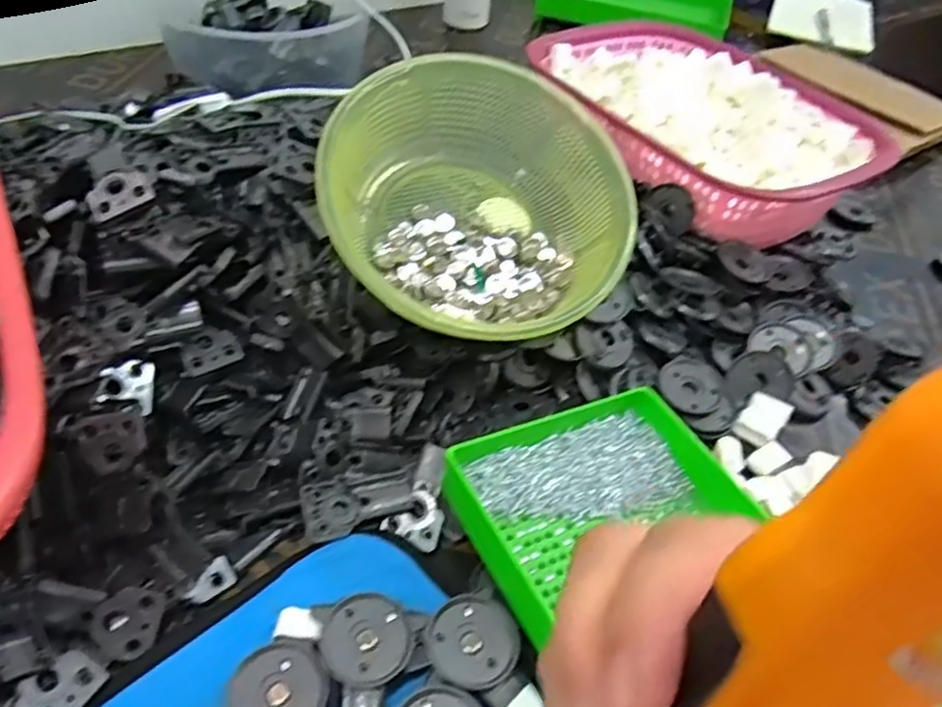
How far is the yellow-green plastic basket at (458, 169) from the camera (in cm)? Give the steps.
Endpoints: (316, 196), (636, 196)
Real span ≈ 20.4 cm
Span in the image = 636 − 316 = 320 px
Focal length ≈ 700 px
Distance = focal length × real span ÷ span in the image = 700 × 20.4 ÷ 320 = 44.6 cm
